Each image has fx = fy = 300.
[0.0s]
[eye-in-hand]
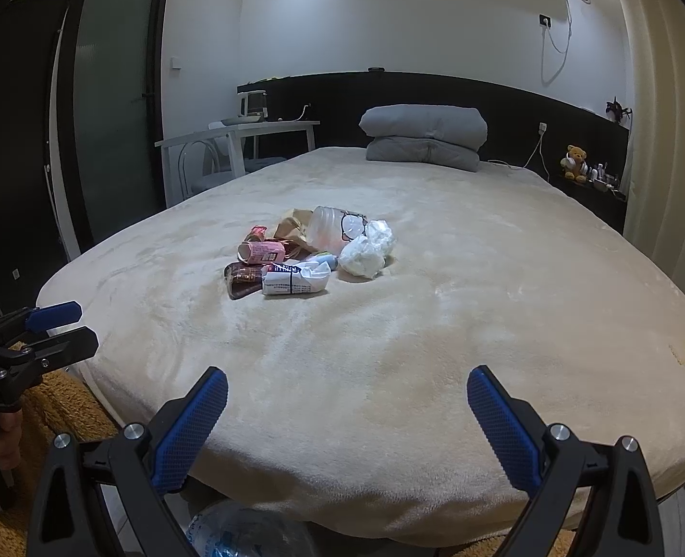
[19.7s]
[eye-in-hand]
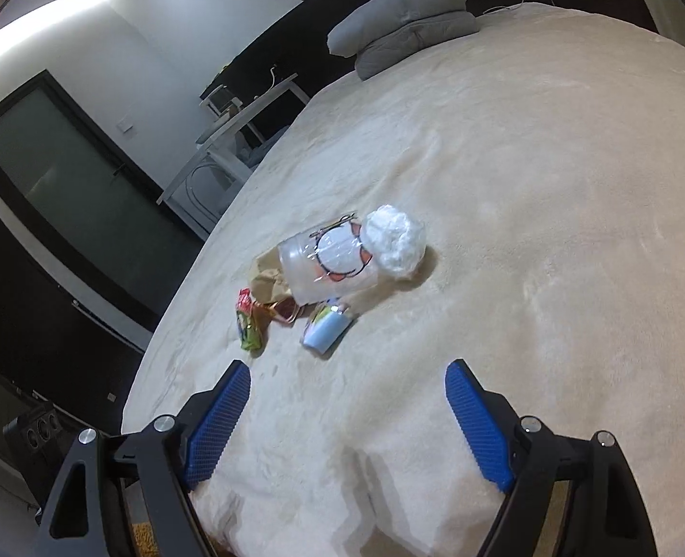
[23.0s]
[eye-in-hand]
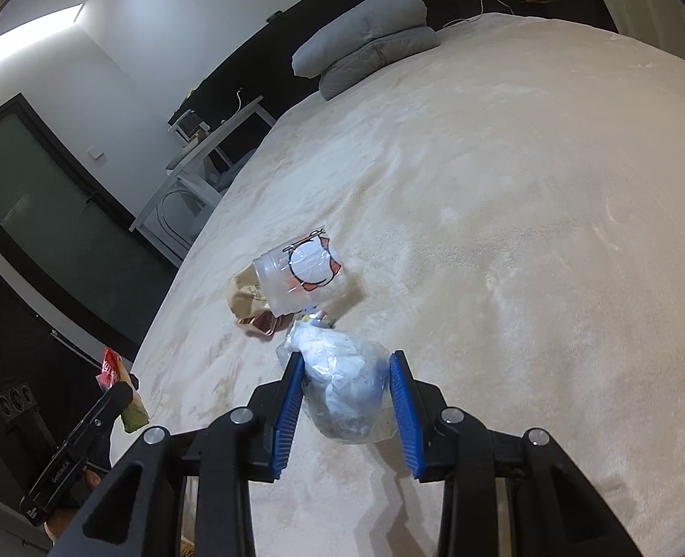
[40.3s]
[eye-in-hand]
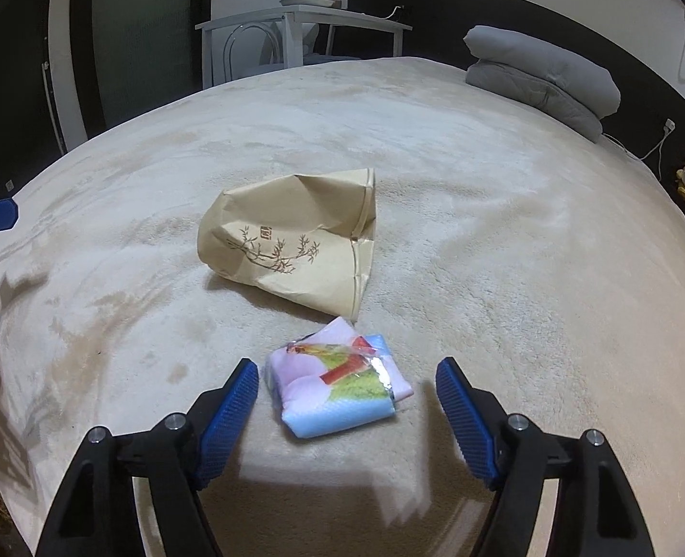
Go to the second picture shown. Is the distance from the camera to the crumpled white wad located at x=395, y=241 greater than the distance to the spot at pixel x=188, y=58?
No.
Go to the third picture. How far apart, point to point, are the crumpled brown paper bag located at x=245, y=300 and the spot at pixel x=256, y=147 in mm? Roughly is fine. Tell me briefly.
The distance is about 1940 mm.
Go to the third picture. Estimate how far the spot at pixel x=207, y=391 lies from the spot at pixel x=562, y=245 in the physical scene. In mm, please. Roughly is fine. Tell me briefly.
I get 398 mm.
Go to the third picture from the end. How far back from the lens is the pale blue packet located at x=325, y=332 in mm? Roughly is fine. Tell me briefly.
I'd estimate 243 mm.
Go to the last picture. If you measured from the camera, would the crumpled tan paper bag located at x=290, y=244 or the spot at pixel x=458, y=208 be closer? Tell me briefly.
Pretty sure it's the crumpled tan paper bag located at x=290, y=244.
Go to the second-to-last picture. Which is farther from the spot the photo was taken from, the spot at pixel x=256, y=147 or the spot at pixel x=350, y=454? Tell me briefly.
It would be the spot at pixel x=256, y=147.
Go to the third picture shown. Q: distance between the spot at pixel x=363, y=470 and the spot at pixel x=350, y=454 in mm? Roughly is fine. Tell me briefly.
Roughly 16 mm.
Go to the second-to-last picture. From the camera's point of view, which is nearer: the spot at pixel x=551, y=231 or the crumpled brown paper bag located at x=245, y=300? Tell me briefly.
The spot at pixel x=551, y=231 is the nearer one.
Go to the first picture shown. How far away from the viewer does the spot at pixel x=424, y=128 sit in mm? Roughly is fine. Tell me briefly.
It's roughly 1377 mm from the lens.
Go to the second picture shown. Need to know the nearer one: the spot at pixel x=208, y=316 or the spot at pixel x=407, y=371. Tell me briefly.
Pretty sure it's the spot at pixel x=407, y=371.
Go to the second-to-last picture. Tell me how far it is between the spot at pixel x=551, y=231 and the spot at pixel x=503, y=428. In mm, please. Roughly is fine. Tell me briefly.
Roughly 152 mm.
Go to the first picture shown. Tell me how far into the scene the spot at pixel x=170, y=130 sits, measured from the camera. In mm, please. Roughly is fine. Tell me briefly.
About 1454 mm from the camera.
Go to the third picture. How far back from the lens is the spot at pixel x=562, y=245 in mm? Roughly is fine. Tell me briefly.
Roughly 175 mm from the viewpoint.
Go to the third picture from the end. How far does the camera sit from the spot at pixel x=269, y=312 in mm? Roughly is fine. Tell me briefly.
Looks like 321 mm.
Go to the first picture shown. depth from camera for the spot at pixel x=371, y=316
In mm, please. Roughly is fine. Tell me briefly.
Somewhere near 320 mm.
